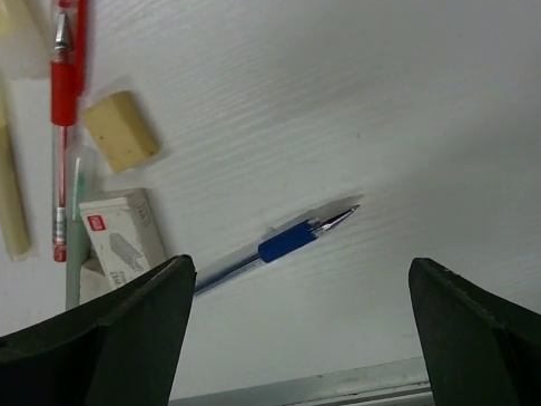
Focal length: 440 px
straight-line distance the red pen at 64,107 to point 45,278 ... 11.7 centimetres.
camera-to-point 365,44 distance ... 16.7 centimetres.
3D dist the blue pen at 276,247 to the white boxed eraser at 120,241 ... 7.9 centimetres.
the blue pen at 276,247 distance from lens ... 20.8 centimetres.
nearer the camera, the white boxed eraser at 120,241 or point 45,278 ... The white boxed eraser at 120,241.
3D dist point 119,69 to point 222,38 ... 5.2 centimetres.
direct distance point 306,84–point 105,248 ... 13.1 centimetres.
